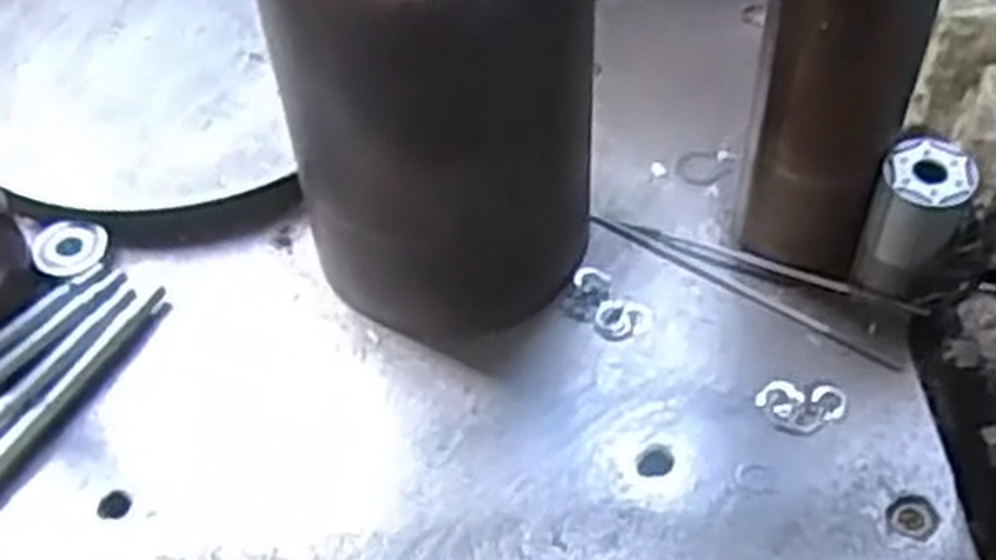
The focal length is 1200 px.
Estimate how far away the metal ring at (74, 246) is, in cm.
57.7
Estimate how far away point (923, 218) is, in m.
0.506
